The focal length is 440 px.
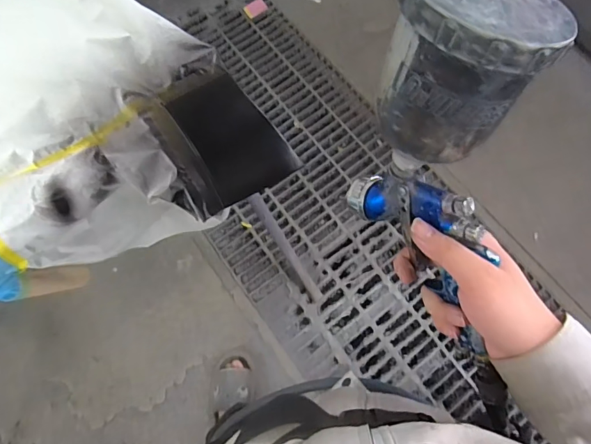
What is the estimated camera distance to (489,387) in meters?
0.415

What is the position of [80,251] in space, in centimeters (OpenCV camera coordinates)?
(-34.0, 4.5, 73.6)

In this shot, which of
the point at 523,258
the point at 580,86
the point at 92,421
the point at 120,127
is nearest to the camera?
the point at 120,127

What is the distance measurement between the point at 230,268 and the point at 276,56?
975mm

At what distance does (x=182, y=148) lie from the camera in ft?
1.843

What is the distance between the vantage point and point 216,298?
1637mm

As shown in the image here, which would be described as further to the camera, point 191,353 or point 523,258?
point 523,258

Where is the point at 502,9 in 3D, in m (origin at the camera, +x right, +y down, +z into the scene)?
(0.115, -0.118, 0.230)

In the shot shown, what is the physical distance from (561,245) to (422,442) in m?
1.911

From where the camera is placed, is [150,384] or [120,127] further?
[150,384]

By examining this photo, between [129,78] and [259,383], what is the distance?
1.175 meters

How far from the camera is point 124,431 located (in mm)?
1517

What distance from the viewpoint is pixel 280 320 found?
1.605 meters

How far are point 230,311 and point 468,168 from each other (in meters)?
1.102

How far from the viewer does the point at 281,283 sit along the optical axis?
165.2cm

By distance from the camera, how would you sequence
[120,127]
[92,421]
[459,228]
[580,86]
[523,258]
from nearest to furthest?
1. [459,228]
2. [120,127]
3. [92,421]
4. [523,258]
5. [580,86]

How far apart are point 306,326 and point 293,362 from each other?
131mm

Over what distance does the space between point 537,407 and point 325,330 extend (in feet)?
4.132

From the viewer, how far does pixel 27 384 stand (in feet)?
5.186

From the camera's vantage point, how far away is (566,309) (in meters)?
1.665

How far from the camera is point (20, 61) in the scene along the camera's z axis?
2.002 feet

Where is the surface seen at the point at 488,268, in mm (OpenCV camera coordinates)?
(149, 35, 337)

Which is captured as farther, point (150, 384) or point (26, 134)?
point (150, 384)
